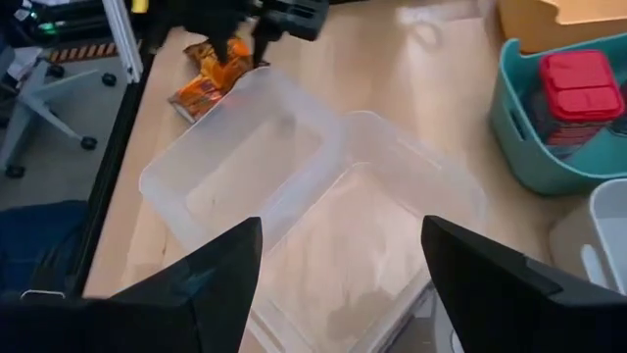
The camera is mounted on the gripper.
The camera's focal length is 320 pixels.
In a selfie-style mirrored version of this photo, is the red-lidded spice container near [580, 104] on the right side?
no
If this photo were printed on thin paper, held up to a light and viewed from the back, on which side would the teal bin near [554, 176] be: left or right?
left
